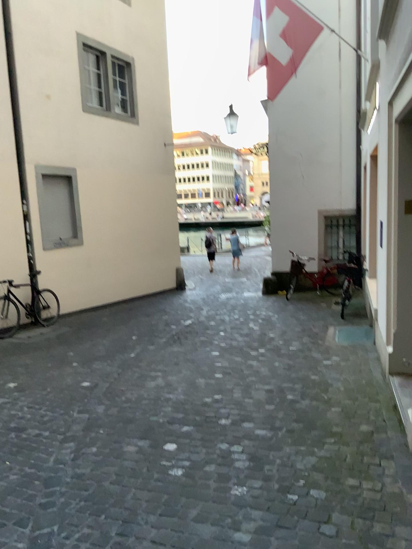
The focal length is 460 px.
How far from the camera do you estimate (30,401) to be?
4129 mm

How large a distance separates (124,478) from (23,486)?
603 millimetres

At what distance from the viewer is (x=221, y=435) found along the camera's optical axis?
317 cm

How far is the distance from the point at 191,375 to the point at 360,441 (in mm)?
1997

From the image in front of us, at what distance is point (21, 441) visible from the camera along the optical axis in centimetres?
332

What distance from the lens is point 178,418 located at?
11.6ft

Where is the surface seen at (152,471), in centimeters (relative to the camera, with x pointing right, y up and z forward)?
(-32, -122, 273)

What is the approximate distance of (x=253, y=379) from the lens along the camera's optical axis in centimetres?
436

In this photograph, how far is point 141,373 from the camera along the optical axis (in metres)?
4.75

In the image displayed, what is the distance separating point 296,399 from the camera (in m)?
3.80

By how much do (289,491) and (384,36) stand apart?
11.2 feet

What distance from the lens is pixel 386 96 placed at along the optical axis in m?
3.90

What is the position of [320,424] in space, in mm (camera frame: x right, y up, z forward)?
(822, -1121, 3268)

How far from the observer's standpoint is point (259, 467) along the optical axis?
269 cm

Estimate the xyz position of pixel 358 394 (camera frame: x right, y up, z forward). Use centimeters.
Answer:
(128, -106, 381)

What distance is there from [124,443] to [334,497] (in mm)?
1463
